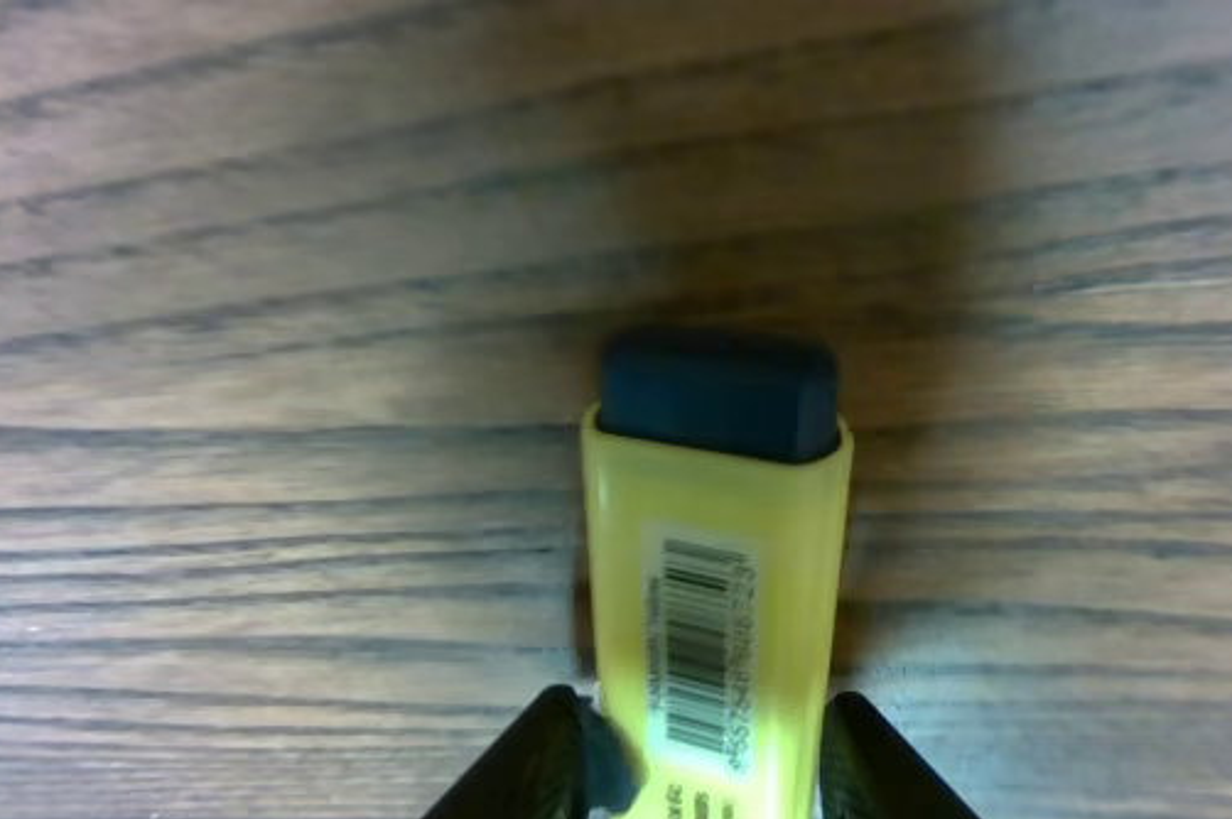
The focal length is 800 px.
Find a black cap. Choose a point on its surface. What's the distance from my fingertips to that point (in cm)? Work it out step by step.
Where the fingertips would meet: pixel (710, 730), depth ≈ 9.5 cm
Black cap: pixel (715, 391), depth ≈ 7.3 cm
Ahead = object depth - fingertip depth = 7.3 - 9.5 = -2.2 cm
Right of the fingertips ≈ 0.0 cm
Down from the fingertips ≈ -3.9 cm
Straight-line distance = sqrt(ahead^2 + right^2 + down^2) = sqrt((-2.2)^2 + 0.0^2 + (-3.9)^2) = 4.5 cm
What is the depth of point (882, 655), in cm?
9.8
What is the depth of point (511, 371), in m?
0.086
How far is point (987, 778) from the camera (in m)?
0.106
